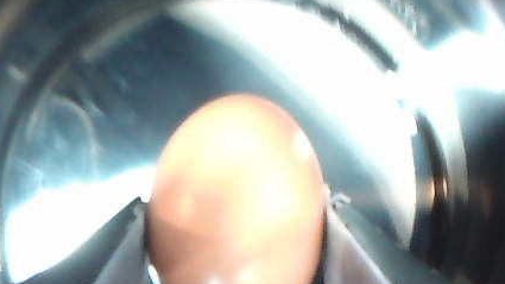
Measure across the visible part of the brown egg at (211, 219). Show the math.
Real size: about 3.9 cm
Edges: (147, 219), (323, 219)
Size in pixels = 323 - 147 = 176 px
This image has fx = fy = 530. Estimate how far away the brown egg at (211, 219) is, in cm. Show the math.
Distance from the camera = focal length * real size / size in pixels = 530 * 3.9 / 176 = 11.7 cm
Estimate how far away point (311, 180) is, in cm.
12.1
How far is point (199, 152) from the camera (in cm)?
11.8
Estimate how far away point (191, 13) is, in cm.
18.3
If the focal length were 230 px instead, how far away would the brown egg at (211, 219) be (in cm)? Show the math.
Distance from the camera = focal length * real size / size in pixels = 230 * 3.9 / 176 = 5.1 cm
